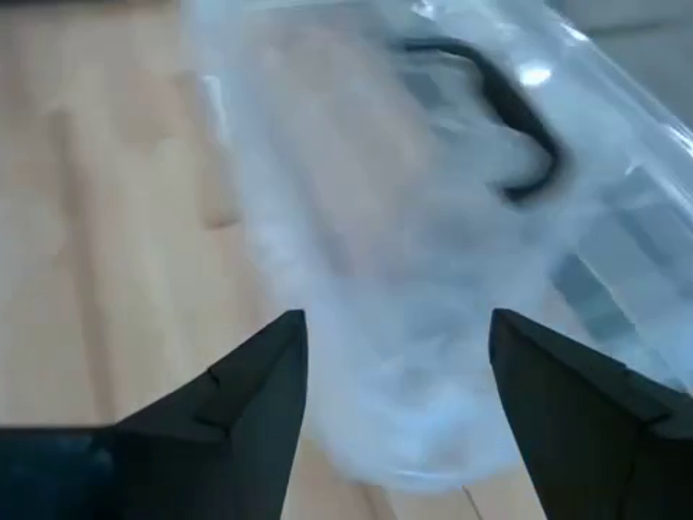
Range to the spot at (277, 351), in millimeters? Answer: The depth is 82 millimeters.
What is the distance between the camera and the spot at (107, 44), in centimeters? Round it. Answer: 44 centimeters.
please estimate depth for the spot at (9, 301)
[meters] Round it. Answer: Depth: 0.29 meters.
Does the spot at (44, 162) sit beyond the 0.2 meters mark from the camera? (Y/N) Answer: Y
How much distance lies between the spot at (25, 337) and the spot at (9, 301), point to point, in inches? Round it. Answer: Estimated: 1 inch.
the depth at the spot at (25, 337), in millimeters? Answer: Roughly 280 millimeters from the viewpoint.
